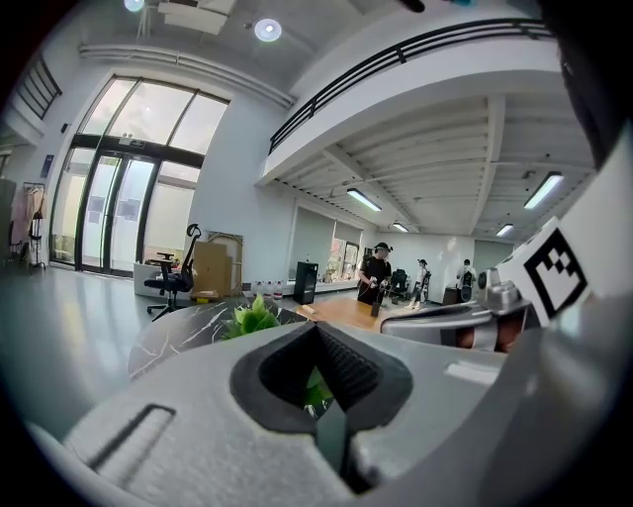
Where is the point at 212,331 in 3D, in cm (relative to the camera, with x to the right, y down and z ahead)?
(-43.7, 33.2, 50.4)

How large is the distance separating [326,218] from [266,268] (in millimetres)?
2413

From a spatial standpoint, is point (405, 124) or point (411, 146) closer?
point (405, 124)

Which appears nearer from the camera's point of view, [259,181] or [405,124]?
[405,124]

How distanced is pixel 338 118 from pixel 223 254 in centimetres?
281.9

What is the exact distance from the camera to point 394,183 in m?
2.532

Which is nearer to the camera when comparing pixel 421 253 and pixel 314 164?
pixel 314 164

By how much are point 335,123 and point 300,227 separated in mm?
2922

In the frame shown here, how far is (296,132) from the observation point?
1.824 metres

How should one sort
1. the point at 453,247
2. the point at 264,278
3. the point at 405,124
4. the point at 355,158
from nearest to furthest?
the point at 405,124 < the point at 355,158 < the point at 264,278 < the point at 453,247

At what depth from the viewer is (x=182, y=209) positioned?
2.287 metres

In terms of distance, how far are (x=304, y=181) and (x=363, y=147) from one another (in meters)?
1.712

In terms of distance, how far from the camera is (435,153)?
1.415 metres

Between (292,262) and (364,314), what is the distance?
103.75 inches

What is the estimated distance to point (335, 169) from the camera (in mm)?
2446

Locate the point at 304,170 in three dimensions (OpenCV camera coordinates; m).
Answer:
(-0.249, -1.559, 2.661)

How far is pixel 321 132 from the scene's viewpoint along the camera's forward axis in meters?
1.360

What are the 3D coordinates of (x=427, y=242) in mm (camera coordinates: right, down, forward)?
(4236, -369, 4954)

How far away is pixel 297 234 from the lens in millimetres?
3949

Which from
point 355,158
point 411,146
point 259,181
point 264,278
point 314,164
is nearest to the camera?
point 411,146

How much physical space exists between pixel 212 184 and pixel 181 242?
4.209ft

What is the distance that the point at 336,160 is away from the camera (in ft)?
6.108

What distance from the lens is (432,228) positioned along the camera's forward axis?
189.62 inches
